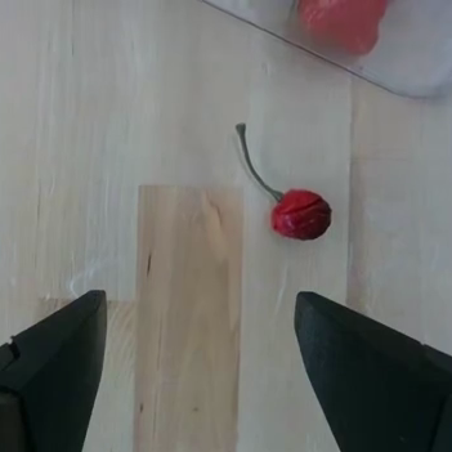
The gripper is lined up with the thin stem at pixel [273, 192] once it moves 0.034 m to the right and 0.014 m up.
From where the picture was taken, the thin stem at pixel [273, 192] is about 0.170 m away.
